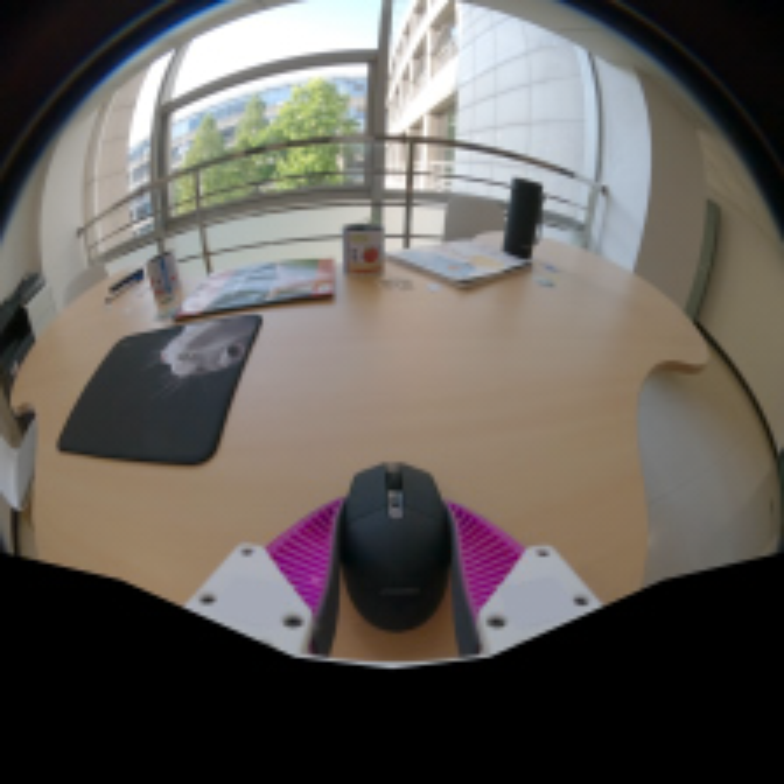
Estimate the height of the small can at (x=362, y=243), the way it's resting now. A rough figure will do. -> 85 millimetres.
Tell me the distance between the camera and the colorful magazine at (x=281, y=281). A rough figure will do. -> 477 millimetres.
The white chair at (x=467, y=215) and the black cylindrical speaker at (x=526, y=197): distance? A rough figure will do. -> 795 millimetres.
